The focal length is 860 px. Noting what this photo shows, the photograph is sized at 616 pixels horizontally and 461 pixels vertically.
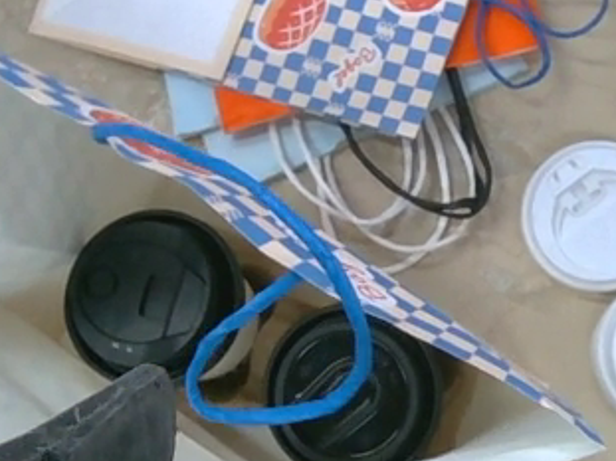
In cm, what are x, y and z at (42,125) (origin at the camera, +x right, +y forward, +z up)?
(-11.8, 40.8, 4.6)

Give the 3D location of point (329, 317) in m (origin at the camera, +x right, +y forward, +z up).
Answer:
(0.012, 0.423, -0.043)

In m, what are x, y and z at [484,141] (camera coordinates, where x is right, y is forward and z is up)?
(0.111, 0.538, 0.056)

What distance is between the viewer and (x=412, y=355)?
1.333ft

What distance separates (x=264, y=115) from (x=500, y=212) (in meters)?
0.157

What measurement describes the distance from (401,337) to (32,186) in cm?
17.9

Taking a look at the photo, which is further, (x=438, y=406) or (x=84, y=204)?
(x=84, y=204)

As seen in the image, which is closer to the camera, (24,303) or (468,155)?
(24,303)

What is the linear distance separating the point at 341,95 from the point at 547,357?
20.1cm

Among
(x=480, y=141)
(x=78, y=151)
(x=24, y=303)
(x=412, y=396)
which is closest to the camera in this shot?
(x=412, y=396)

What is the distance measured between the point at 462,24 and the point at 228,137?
0.162m

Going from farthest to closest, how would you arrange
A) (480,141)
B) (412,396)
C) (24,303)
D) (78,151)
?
(480,141) > (24,303) > (78,151) > (412,396)

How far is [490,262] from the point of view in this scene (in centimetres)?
52.2

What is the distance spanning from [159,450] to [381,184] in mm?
413

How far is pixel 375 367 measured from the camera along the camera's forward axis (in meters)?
0.407

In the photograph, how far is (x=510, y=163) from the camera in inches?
20.96

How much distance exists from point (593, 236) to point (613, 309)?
0.147 ft

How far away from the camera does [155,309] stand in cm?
41.8

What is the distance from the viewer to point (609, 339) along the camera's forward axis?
48.0 centimetres

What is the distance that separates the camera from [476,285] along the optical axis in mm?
520

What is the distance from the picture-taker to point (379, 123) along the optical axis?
0.518 m

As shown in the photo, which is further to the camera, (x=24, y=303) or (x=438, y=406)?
(x=24, y=303)

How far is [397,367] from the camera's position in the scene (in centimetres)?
40.5
